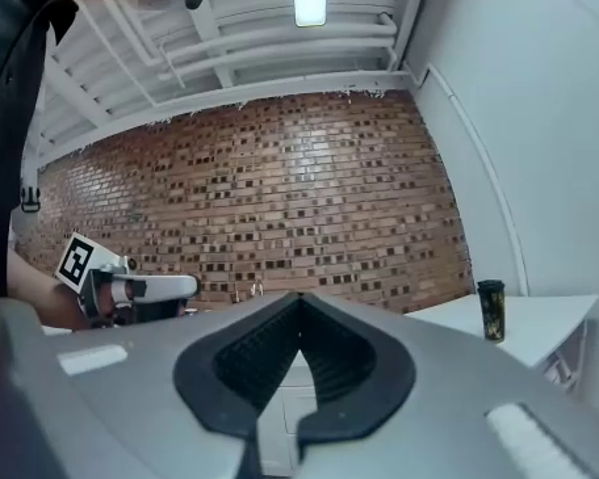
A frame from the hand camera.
Q1. I want to know how far point 162,78 is from point 340,222. Answer in cm. Leave out the unit.
A1. 186.2

Q2. How much distance lies between point 411,281 and point 393,226, point to point? Answer in cm. Leave out the unit.
A2. 35.1

Q3. point 393,226 further than 200 cm from cam
Return a boolean.
A3. false

Q4. Find the depth of point 162,78. Answer in cm. Leave out the unit.
A4. 112.5

Q5. How far is point 442,202 from where the picture was taken? Answer in cm. Leave out the unit.
A5. 115.0

Q6. the depth at point 216,268? Answer in cm. Leave out the unit.
A6. 120.7

Q7. is point 411,281 further away than 200 cm from cam
Return a boolean.
A7. false

